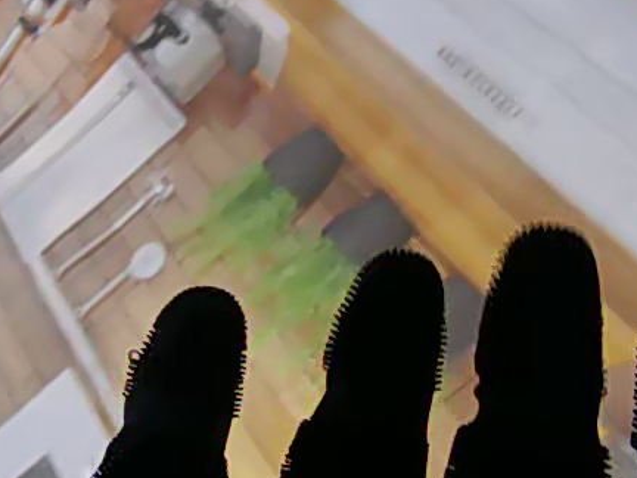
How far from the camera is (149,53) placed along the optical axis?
0.70 metres

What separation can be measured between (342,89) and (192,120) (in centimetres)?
13.2

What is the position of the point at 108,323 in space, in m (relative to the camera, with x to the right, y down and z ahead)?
(-0.160, 0.064, 0.609)

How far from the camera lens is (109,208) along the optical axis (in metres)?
0.66

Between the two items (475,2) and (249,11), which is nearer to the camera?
(475,2)

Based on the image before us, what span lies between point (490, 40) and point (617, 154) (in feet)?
0.40

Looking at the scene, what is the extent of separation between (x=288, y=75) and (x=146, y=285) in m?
0.20

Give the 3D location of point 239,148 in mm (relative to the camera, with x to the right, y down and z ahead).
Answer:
(-63, -72, 633)

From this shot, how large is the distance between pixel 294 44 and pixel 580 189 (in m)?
0.26

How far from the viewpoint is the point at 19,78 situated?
0.75m

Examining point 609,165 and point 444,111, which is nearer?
point 609,165

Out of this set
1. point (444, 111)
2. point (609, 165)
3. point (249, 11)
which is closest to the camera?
point (609, 165)

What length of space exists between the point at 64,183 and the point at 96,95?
88 mm

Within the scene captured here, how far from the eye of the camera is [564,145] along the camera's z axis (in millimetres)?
530

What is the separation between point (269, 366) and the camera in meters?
0.55

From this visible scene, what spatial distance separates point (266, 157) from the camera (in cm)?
61.9

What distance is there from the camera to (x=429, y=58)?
1.934ft

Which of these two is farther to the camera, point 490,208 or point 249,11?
point 249,11

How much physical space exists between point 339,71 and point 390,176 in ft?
0.34

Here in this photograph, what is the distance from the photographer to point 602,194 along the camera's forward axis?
51.2cm

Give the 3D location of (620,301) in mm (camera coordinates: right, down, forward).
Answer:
(180, 37, 492)

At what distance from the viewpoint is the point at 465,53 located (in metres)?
0.58

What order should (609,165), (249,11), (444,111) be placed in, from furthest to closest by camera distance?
(249,11), (444,111), (609,165)
